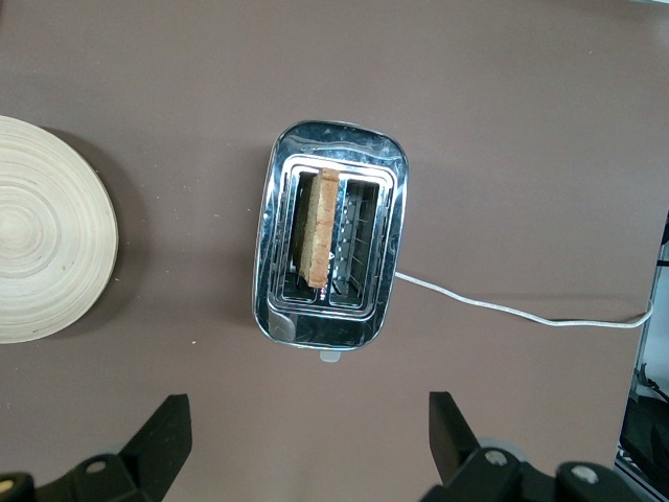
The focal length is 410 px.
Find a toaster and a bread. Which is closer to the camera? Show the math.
Toaster: pixel (331, 329), depth ≈ 44.8 cm
Bread: pixel (317, 234), depth ≈ 39.2 cm
Depths: 39.2 < 44.8
Answer: bread
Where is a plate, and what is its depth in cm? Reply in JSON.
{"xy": [42, 256], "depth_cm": 56.5}
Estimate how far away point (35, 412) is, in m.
0.595
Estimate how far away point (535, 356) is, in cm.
67.7
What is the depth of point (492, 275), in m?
0.651
